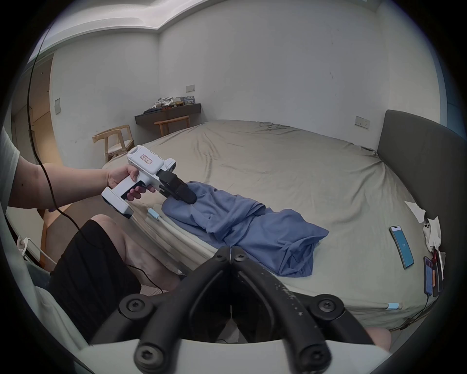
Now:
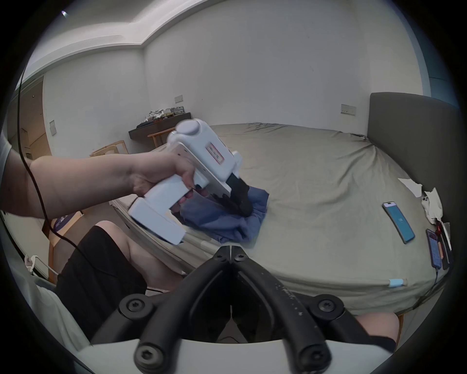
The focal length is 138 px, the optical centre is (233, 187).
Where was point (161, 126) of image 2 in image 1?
[169, 115]
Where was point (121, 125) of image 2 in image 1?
[127, 109]
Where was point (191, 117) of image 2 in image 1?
[201, 109]
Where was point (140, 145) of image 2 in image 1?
[146, 131]
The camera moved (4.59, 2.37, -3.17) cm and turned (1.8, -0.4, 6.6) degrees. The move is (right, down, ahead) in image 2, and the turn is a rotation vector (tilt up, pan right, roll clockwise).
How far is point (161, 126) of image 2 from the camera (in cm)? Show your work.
In image 1: (169, 115)
Lens distortion: too large to triangulate
Estimated depth ≈ 139.4 cm
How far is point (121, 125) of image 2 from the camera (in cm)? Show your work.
In image 1: (127, 109)
Lens distortion: too large to triangulate
Estimated depth ≈ 152.6 cm
